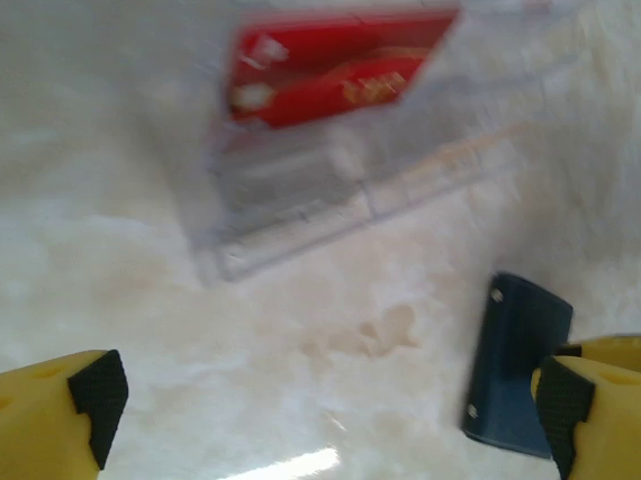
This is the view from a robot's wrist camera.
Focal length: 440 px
[request] On the wrist camera, does the arm need to shift up or down to be pointed dead at the red card located at x=310, y=66?
[reply] up
